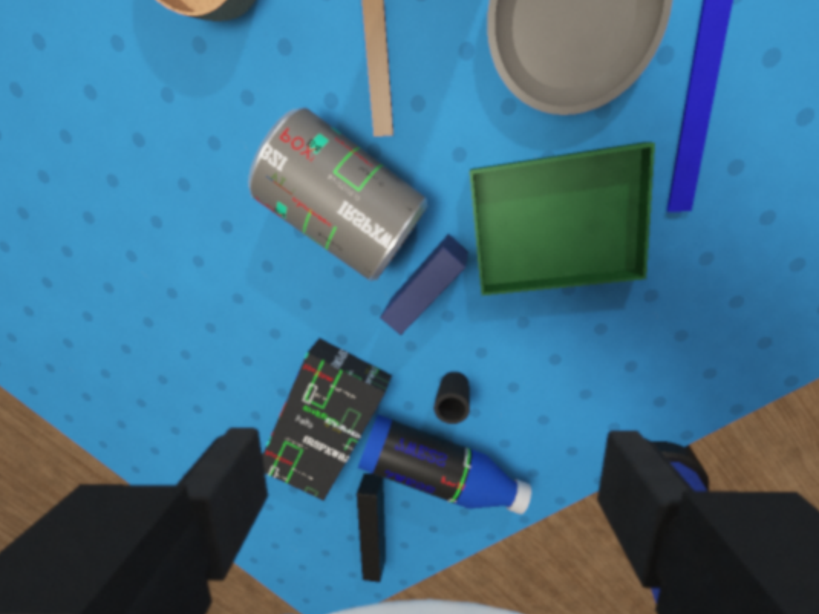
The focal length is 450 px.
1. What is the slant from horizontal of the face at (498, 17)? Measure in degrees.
50
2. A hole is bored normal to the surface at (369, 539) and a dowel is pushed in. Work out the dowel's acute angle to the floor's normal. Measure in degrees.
1
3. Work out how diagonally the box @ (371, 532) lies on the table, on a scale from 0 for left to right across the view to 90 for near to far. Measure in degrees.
90
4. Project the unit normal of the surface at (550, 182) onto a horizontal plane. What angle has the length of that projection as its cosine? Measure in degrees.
90
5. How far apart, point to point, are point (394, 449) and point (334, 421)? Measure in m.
0.063
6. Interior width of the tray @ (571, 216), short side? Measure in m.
0.090
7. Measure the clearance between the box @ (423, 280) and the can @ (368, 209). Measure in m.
0.020
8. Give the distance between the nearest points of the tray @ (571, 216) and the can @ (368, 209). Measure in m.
0.033
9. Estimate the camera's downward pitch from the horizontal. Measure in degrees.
68
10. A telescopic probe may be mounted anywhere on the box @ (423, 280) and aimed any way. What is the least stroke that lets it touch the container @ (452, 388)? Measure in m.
0.066
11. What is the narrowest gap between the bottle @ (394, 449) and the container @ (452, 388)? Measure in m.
0.036
